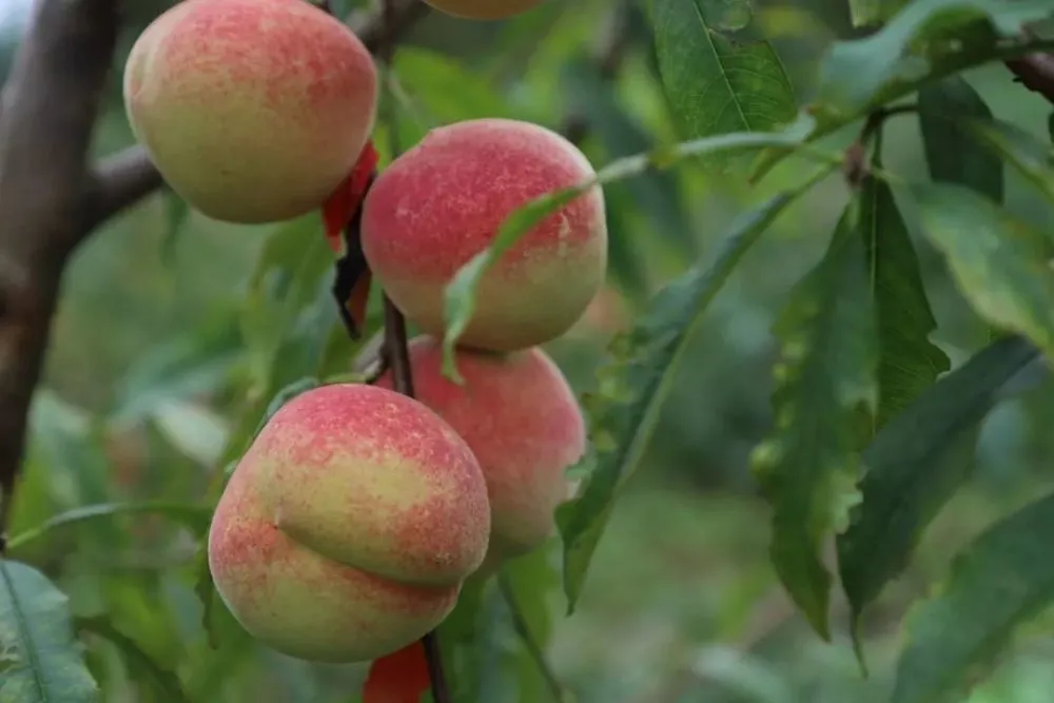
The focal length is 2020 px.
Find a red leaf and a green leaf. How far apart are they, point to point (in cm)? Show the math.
Red leaf: at (348, 196), depth ≈ 53.0 cm
Green leaf: at (818, 412), depth ≈ 48.3 cm
Gap across the image ≈ 12.9 cm
Depth gap = 53.0 - 48.3 = 4.7 cm
Distance = √(gap across the image² + depth gap²) = √(12.9² + 4.7²) = 13.7 cm
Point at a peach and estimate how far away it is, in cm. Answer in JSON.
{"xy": [349, 525], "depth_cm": 45.0}
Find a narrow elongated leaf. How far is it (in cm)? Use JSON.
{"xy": [648, 385], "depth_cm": 49.8}
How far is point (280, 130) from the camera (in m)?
0.49
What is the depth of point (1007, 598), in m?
0.43
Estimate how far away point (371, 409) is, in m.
0.46
